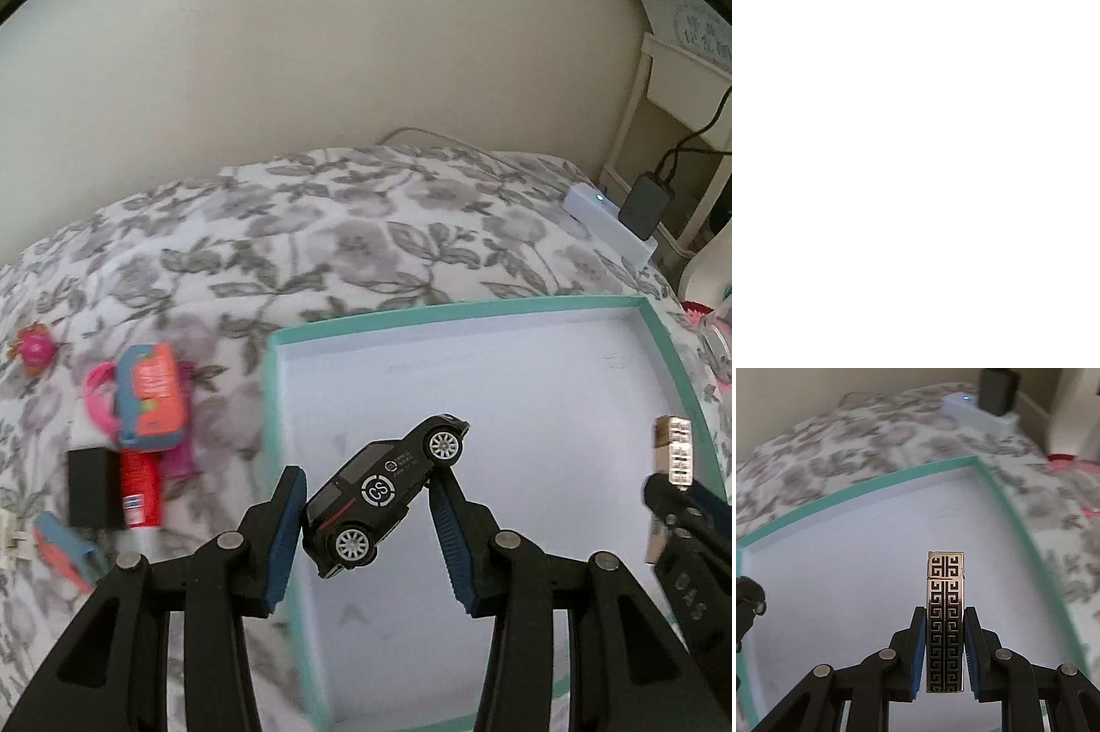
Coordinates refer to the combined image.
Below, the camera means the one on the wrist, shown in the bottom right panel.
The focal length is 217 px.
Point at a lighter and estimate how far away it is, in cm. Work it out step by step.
Location: (946, 625)
Opposite edges: (927, 622), (962, 622)
Span in the image = 962 - 927 = 35 px
Real span ~ 1.9 cm
Depth = focal length * real span / span in the image = 217 * 1.9 / 35 = 11.8 cm
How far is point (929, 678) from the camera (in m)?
0.103
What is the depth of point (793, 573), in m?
0.180
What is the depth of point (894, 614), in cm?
16.6
